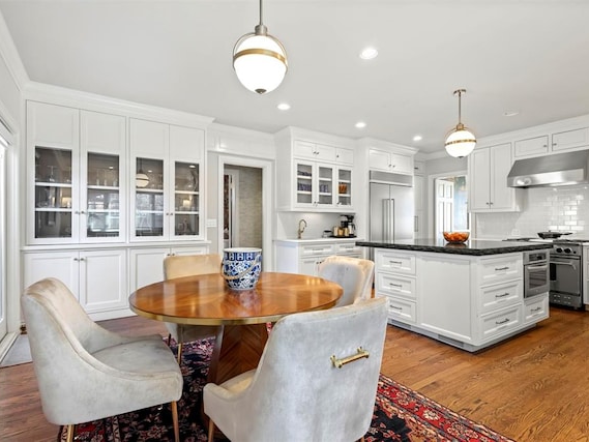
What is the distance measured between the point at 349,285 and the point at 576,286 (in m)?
3.72

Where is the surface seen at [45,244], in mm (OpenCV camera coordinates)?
(-2565, 244, 3344)

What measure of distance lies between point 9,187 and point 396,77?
3826 mm

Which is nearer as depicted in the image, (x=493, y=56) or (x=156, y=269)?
(x=493, y=56)

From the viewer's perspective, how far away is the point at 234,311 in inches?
51.1

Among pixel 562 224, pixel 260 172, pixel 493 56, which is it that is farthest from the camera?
pixel 260 172

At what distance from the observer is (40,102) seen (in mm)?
3348

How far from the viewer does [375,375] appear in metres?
1.08

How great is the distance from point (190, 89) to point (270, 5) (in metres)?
1.60

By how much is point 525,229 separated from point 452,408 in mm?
4406

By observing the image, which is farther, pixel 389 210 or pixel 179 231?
pixel 389 210

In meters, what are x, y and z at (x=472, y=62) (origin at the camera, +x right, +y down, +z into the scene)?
(1.58, -1.40, 2.87)

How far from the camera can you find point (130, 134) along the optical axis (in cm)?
382

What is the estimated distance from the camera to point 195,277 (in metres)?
2.11

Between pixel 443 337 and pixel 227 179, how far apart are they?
4.52 m

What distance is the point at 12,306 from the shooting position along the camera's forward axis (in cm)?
312

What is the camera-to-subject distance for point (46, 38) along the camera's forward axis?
248cm

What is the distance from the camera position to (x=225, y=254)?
1.71 metres

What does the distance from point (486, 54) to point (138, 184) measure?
3782mm

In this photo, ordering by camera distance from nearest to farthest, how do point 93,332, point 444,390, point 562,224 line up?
point 93,332 → point 444,390 → point 562,224

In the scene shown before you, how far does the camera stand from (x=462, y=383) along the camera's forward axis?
2.21 metres

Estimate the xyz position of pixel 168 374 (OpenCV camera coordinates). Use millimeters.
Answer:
(-537, 652, 1383)
